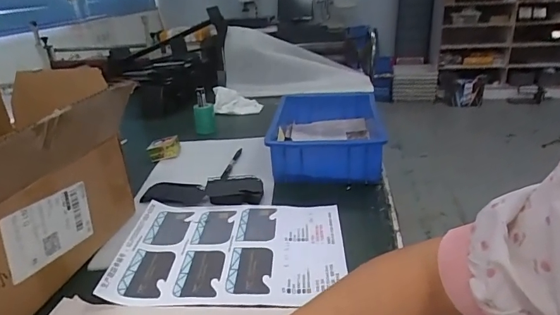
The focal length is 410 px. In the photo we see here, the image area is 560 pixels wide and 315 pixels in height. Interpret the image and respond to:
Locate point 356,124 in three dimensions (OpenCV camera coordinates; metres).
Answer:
(0.170, -0.072, 0.903)

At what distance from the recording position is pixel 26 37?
2.126m

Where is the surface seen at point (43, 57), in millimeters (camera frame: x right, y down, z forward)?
(-1295, -550, 2241)

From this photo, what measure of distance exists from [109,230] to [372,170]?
418 mm

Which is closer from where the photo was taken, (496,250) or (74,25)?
(496,250)

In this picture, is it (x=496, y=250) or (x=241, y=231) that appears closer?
(x=496, y=250)

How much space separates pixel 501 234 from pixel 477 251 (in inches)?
1.21

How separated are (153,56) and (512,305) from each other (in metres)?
1.496

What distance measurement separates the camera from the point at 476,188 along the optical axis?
6.579 feet

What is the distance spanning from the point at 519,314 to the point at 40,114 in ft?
2.220

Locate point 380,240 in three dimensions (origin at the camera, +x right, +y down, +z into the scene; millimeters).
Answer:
(152, 125, 621)

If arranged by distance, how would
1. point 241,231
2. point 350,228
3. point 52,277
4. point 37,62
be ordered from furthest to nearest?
point 37,62, point 350,228, point 241,231, point 52,277

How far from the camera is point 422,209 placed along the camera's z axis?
188.7 centimetres

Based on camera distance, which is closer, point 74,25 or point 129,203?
point 129,203

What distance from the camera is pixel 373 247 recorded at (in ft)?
2.058

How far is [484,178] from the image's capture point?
6.804 ft

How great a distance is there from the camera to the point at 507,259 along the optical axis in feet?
0.936

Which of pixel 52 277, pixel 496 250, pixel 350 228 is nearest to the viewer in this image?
pixel 496 250

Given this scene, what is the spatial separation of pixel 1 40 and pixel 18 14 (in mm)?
172

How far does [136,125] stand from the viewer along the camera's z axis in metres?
1.030

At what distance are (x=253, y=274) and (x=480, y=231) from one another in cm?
27.8

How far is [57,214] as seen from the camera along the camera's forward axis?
0.492 m

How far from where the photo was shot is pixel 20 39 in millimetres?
2101
